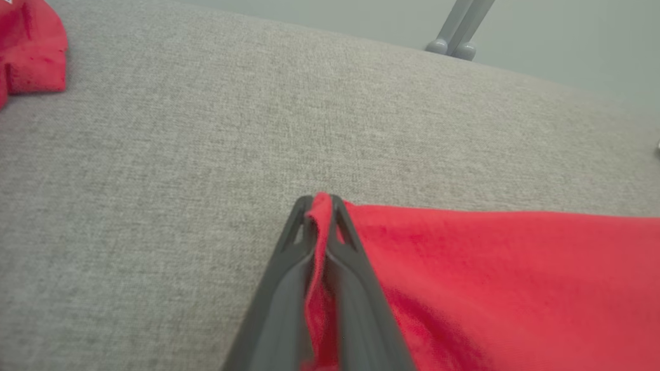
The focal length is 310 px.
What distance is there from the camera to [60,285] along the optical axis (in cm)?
8.2

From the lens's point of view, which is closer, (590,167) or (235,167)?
(235,167)

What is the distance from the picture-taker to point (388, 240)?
4.60 inches

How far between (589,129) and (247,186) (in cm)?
23.0

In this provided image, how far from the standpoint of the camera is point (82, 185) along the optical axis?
3.98 inches

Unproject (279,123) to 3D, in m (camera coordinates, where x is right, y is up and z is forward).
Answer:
(-0.023, 0.028, 0.143)

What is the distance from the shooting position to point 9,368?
0.07 metres

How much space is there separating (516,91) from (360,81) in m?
0.12

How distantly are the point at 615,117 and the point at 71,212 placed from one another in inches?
13.23

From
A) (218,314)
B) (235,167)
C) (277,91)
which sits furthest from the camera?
(277,91)

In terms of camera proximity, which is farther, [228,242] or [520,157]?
[520,157]

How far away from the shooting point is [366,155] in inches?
5.64

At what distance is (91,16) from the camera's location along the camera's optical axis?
0.546 ft

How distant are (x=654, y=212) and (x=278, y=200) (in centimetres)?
20.2

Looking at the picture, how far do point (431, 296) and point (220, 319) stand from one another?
67mm

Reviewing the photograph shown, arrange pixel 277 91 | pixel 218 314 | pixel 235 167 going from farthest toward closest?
pixel 277 91
pixel 235 167
pixel 218 314

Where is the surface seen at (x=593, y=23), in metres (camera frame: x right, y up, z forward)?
(0.440, 0.272, 0.532)

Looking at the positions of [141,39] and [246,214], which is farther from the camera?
[141,39]

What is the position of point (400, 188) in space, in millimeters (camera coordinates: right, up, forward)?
(30, -1, 136)

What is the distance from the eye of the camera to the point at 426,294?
0.341 ft

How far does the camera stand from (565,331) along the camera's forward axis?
0.11 m

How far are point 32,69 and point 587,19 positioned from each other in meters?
0.72

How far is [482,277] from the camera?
0.381 ft
